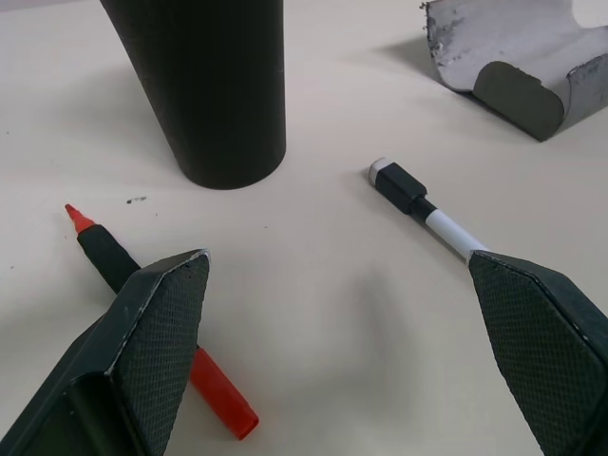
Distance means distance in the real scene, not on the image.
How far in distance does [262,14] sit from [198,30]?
2.6 cm

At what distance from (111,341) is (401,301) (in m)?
0.11

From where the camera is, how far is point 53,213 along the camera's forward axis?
0.586ft

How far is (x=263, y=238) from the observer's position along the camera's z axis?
169 millimetres

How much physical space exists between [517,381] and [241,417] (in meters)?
0.08

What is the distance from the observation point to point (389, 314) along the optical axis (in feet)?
0.47

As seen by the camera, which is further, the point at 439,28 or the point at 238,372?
the point at 439,28

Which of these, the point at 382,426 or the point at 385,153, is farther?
the point at 385,153

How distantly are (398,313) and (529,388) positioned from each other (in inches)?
2.71

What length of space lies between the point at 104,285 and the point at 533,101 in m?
0.24

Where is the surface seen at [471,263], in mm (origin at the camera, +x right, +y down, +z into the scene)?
(46, 9, 102)

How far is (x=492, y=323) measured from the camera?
91 millimetres

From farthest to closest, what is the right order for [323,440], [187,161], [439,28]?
1. [439,28]
2. [187,161]
3. [323,440]

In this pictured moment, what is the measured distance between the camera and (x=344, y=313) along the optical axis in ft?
0.47

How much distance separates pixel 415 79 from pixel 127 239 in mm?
206

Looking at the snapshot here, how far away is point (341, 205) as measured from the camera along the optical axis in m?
0.18

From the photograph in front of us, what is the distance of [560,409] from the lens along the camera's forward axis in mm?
66

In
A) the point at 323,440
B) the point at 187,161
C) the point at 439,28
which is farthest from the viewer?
the point at 439,28

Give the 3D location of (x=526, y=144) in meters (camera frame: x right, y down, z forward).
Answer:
(0.125, -0.048, 0.208)

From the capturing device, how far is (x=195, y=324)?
0.294 feet

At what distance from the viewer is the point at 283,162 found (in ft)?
0.67

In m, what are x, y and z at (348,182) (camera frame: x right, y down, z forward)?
(0.022, -0.024, 0.191)

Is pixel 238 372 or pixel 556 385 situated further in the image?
pixel 238 372
